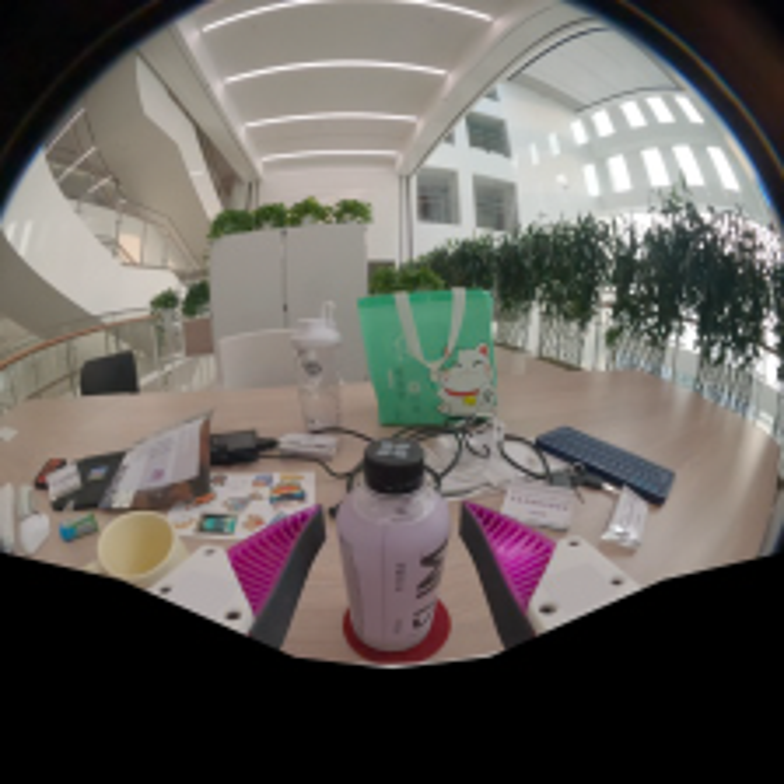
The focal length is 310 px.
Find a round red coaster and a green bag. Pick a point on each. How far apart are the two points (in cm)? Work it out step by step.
Round red coaster: at (442, 624), depth ≈ 19.4 cm
Green bag: at (432, 362), depth ≈ 55.7 cm
Difference across the image ≈ 24.7 cm
Depth difference = 55.7 - 19.4 = 36.3 cm
Distance = √(difference across the image² + depth difference²) = √(24.7² + 36.3²) = 43.9 cm
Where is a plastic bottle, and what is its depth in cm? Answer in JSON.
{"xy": [393, 530], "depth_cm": 12.1}
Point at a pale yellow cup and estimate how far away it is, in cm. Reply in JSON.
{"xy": [155, 544], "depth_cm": 19.1}
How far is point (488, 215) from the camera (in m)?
6.068
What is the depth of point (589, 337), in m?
2.510
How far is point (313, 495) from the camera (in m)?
0.386
